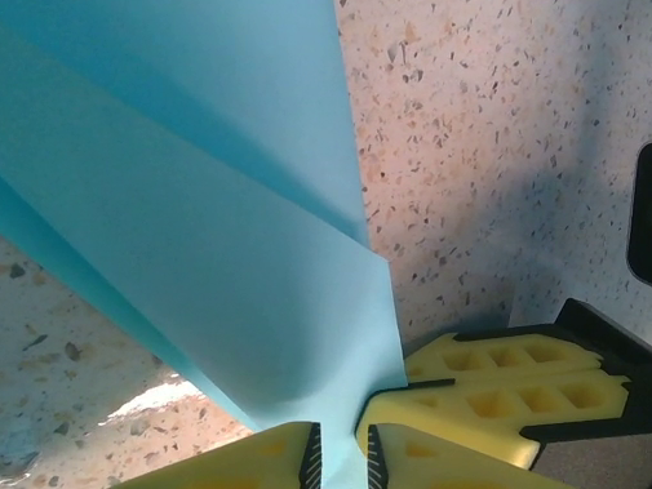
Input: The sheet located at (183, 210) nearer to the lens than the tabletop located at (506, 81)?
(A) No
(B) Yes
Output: (B)
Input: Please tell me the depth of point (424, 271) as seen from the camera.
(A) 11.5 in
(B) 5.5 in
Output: (B)
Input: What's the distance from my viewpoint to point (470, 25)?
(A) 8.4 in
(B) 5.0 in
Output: (B)
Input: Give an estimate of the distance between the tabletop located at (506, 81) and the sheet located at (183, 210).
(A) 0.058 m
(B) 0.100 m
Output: (B)
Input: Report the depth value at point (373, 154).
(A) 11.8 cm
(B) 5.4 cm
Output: (A)
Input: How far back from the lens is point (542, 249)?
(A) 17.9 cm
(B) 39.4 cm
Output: (A)
